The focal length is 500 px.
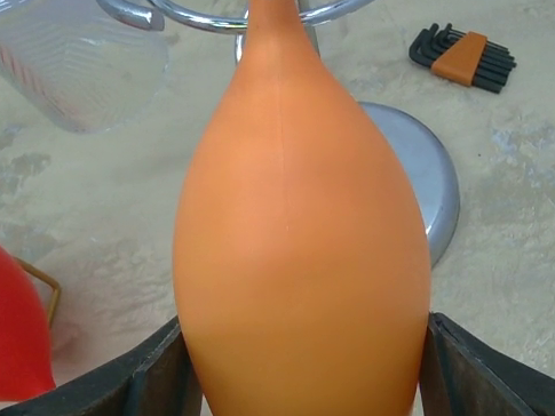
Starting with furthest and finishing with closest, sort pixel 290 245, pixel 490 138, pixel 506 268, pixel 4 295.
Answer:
pixel 490 138, pixel 506 268, pixel 4 295, pixel 290 245

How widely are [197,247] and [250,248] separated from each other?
0.014 meters

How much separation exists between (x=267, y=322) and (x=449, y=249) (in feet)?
0.738

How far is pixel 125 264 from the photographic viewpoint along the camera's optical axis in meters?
0.353

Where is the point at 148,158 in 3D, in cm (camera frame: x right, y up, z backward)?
(-10.0, 3.9, -40.0)

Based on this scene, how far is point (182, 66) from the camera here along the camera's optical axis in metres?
0.446

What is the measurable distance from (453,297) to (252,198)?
21.8 cm

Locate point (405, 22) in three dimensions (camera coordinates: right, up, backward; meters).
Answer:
(0.107, 0.154, -0.408)

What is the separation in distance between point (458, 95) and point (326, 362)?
1.001ft

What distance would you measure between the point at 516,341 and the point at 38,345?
10.04 inches

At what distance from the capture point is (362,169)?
104 millimetres

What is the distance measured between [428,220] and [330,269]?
0.681 feet

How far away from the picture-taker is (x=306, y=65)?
0.106 m

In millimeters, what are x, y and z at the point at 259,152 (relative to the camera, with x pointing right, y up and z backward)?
(-4, 11, -102)

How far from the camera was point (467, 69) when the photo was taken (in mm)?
355

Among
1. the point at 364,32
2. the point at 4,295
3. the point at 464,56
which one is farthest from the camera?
the point at 364,32

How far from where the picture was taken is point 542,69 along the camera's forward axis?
350 millimetres

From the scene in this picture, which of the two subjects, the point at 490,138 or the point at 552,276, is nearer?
the point at 552,276

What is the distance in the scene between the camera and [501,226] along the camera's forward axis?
11.68 inches

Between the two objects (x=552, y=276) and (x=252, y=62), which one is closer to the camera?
(x=252, y=62)

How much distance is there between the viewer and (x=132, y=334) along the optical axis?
0.324 m

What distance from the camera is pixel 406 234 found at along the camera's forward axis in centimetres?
10.9

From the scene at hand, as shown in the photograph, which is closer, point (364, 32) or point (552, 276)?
point (552, 276)
